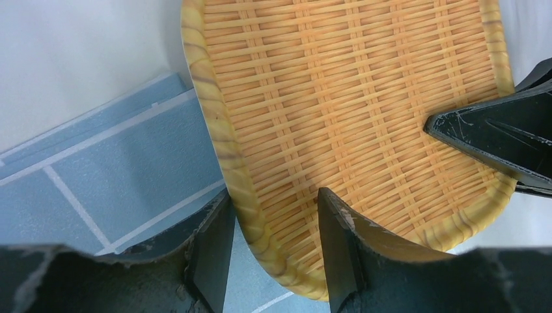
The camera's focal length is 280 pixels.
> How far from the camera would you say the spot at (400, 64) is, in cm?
About 17 cm.
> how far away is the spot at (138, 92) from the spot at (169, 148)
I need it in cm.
About 3 cm.
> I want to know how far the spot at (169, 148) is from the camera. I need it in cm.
About 14 cm.
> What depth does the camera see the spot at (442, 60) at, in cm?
About 18 cm.
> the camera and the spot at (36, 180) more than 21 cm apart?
No.
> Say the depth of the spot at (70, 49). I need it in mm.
About 117 mm.
